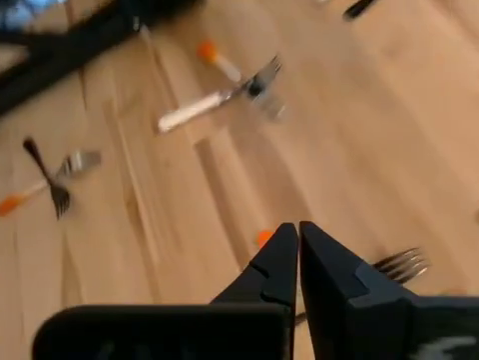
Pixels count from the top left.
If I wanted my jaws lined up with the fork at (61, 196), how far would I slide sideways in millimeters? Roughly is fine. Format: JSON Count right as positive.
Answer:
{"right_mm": -273}
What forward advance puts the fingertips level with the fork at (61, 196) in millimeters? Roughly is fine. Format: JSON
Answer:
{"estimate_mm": 282}
